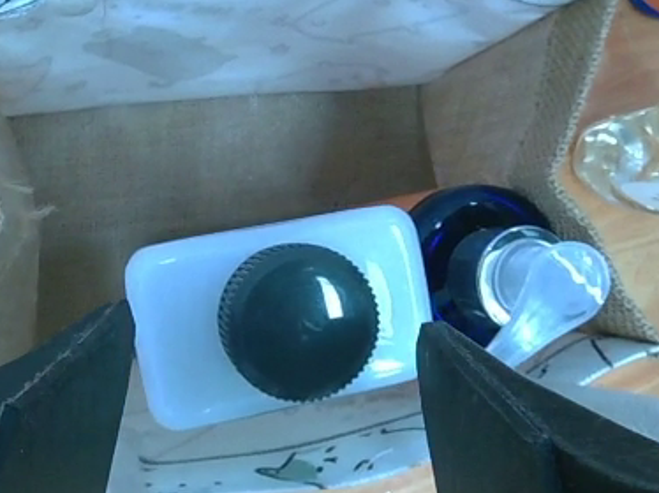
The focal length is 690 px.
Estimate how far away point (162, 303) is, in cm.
16.2
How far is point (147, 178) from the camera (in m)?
0.318
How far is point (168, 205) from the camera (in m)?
0.319
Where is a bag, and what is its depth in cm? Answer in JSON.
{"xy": [143, 85], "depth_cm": 28.9}
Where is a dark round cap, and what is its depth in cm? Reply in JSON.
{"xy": [298, 314], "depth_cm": 15.0}
